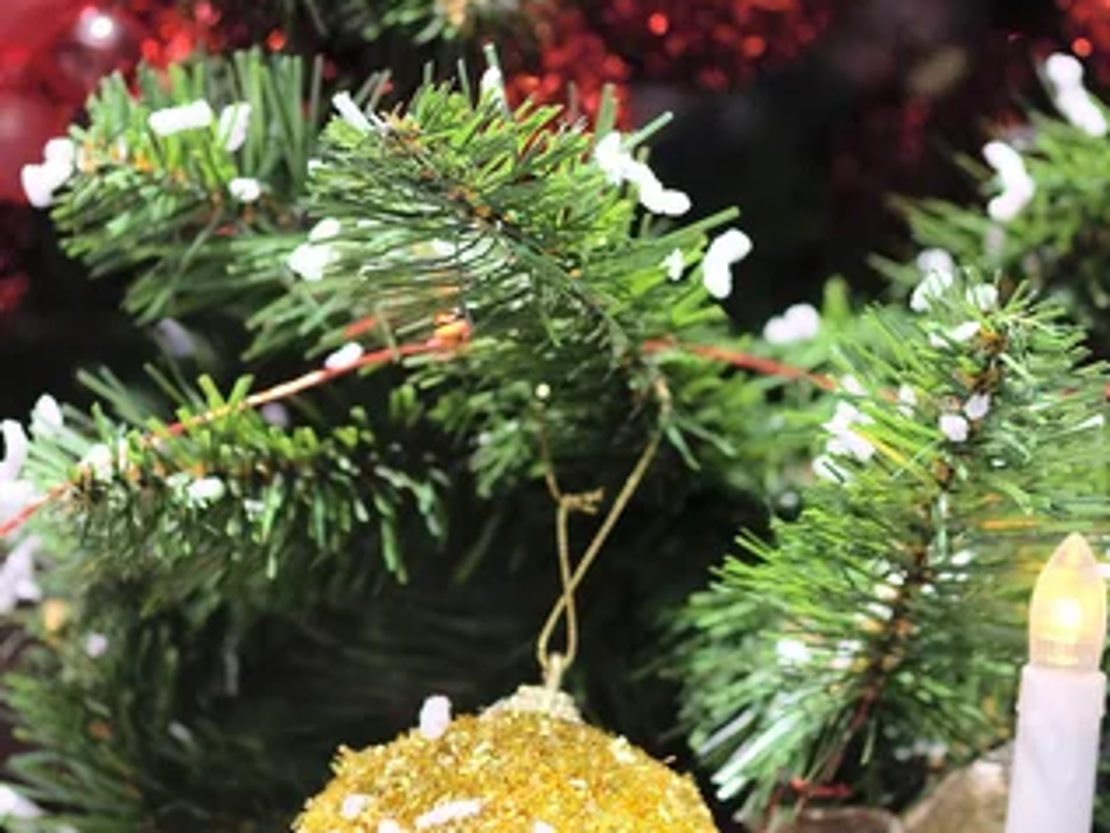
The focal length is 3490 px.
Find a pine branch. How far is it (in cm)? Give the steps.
Position in the image: (901, 551)
Edges: (744, 799), (1052, 309)
Size in pixels = √((1052 − 744)² + (799 − 309)²) = 579 px
Real size ≈ 9.6 cm
Depth = focal length × real size ÷ size in pixels = 3490 × 9.6 ÷ 579 = 57.9 cm
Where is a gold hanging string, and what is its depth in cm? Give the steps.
Position in the image: (586, 558)
Edges: (547, 687), (660, 425)
Size in pixels = √((660 − 547)² + (687 − 425)²) = 285 px
Real size ≈ 4.9 cm
Depth = focal length × real size ÷ size in pixels = 3490 × 4.9 ÷ 285 = 60.0 cm
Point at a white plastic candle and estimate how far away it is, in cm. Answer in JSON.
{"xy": [1055, 761], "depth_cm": 55.1}
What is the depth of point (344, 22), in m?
0.67
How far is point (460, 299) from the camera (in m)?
0.57
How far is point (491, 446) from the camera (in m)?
0.62
